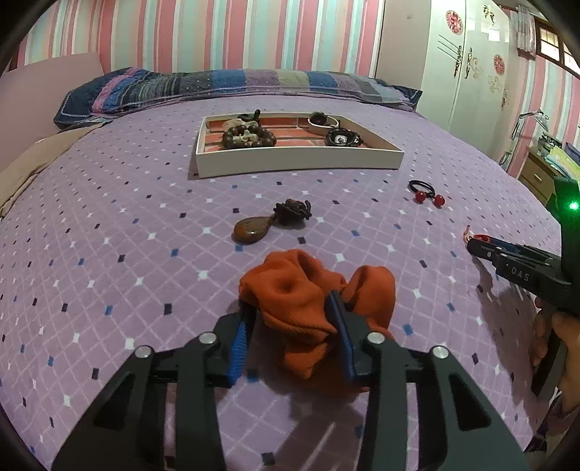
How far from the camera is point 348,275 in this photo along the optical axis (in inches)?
6.53

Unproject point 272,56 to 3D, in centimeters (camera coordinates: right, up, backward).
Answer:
(-13.1, 136.0, -126.4)

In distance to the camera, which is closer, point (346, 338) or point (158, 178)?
point (346, 338)

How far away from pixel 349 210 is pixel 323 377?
176 millimetres

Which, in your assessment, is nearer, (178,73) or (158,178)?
(158,178)

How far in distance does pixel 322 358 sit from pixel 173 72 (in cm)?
186.8

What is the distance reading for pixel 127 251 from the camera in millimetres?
160

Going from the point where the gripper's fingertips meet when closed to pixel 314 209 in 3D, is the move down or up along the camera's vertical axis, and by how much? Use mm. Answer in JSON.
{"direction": "up", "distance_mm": 63}

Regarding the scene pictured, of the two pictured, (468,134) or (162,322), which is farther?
(468,134)

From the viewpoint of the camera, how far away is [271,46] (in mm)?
1206

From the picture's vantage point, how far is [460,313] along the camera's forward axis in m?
0.140

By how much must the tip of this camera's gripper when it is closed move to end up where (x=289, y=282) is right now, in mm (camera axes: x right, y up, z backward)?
(0, 15, 31)

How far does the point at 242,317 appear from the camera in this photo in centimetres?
9.2

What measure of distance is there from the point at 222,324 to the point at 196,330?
5.1cm

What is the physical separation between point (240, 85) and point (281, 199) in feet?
3.146

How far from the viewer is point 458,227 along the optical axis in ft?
0.762

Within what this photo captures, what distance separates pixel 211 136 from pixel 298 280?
40.9 centimetres

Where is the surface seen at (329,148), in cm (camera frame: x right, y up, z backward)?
(5.5, 12.4, -29.0)

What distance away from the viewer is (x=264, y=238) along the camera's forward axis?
191 mm

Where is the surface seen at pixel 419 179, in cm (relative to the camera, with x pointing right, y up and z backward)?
(22.4, 10.0, -33.2)

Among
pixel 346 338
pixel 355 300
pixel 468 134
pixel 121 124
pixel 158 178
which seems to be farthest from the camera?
pixel 468 134

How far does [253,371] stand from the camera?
0.108 meters

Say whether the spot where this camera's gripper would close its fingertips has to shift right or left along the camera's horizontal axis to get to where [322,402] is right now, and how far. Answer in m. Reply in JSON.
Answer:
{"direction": "right", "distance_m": 0.018}

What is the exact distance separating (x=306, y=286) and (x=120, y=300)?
13.7cm

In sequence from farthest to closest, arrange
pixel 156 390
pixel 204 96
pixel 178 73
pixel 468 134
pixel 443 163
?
1. pixel 468 134
2. pixel 178 73
3. pixel 204 96
4. pixel 443 163
5. pixel 156 390

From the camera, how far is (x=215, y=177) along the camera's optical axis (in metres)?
0.271

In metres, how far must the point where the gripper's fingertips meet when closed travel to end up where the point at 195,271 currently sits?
0.075
